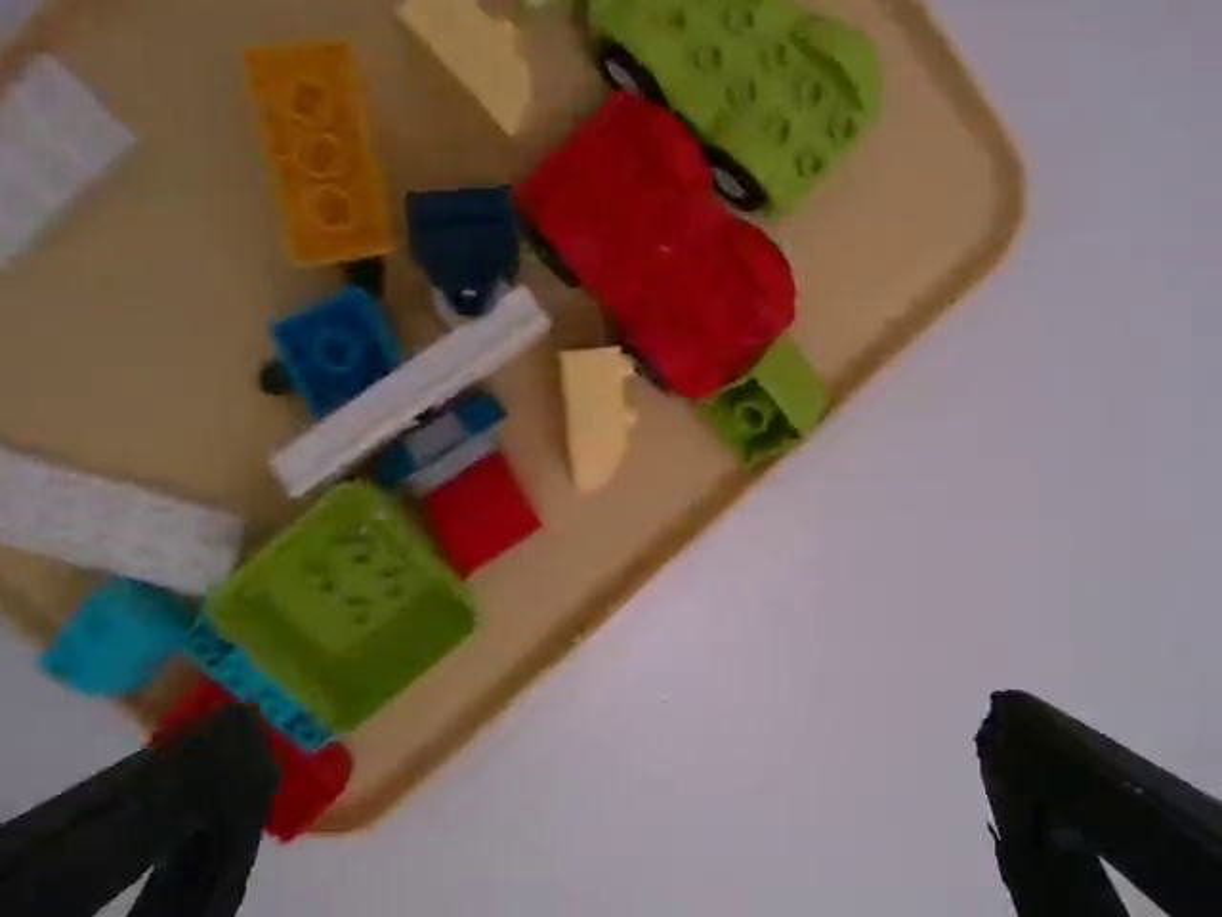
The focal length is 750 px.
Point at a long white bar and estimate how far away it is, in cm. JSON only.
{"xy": [411, 392], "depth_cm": 23.2}
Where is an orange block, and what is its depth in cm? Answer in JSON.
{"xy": [316, 155], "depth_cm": 23.0}
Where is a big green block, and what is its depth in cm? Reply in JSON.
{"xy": [346, 602], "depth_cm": 24.5}
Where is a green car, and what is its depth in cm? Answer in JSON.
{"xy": [736, 86], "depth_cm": 24.2}
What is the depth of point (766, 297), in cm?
25.6
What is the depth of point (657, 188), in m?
0.242
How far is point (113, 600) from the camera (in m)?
0.246
